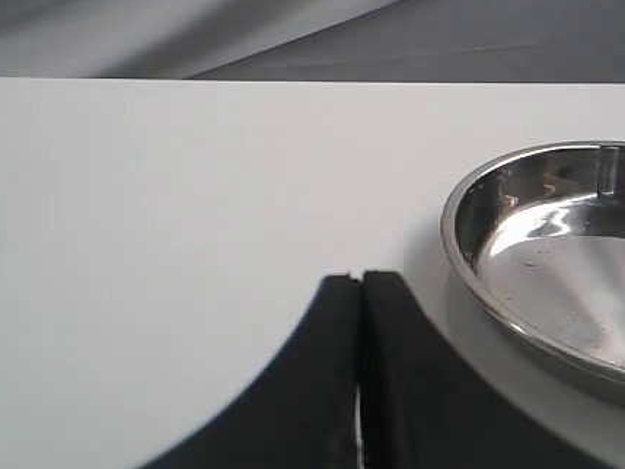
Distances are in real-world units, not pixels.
pixel (12, 440) ↔ pixel (54, 235) distance: 16.2 centimetres
pixel (286, 163) ↔ pixel (465, 446) distance: 47.6 centimetres
pixel (286, 29) ↔ pixel (182, 153) distance: 59.0 centimetres
pixel (160, 174) distance to camera: 53.5 centimetres
